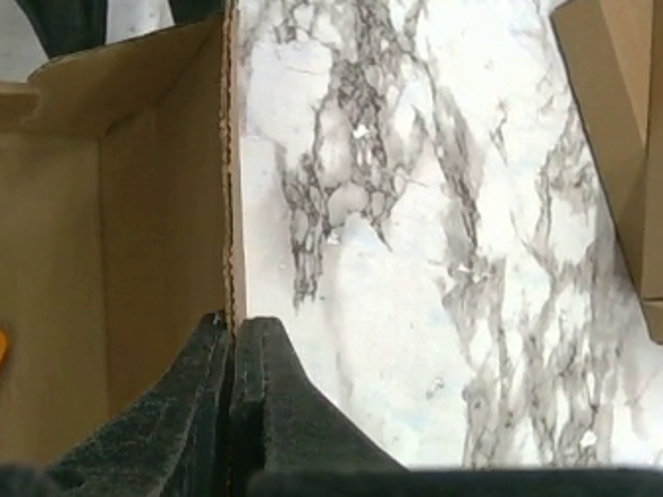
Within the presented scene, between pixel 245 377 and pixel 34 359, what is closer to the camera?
pixel 245 377

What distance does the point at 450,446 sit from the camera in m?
0.379

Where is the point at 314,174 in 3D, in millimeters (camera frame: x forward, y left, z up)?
(360, 8, 34)

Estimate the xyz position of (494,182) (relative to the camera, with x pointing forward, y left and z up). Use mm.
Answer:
(413, -84, 35)

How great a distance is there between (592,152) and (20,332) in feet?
1.070

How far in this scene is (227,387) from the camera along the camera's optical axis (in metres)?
0.111

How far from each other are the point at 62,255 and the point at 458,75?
22.8 centimetres

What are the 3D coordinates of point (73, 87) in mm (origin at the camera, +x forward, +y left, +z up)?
(238, 81, 51)

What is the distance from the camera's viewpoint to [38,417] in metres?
0.278

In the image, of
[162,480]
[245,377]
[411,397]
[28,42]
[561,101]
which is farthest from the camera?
[561,101]

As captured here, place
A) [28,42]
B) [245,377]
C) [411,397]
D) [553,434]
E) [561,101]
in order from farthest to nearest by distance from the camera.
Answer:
[561,101] → [553,434] → [411,397] → [28,42] → [245,377]

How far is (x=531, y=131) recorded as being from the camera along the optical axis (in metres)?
0.432

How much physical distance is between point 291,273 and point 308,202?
0.034 meters

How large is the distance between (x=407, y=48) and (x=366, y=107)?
0.143 feet

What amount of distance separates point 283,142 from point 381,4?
0.315 feet

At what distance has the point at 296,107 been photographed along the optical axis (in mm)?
360

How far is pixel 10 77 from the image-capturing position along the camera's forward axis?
0.972 feet

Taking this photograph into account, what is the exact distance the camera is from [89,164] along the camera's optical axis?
0.968 ft

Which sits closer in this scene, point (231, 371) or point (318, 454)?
point (318, 454)

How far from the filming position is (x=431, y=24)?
0.406 metres

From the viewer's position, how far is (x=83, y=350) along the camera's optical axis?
0.288 meters

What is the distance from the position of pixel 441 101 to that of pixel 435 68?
0.71 inches

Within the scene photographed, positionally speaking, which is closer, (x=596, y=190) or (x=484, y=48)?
(x=484, y=48)
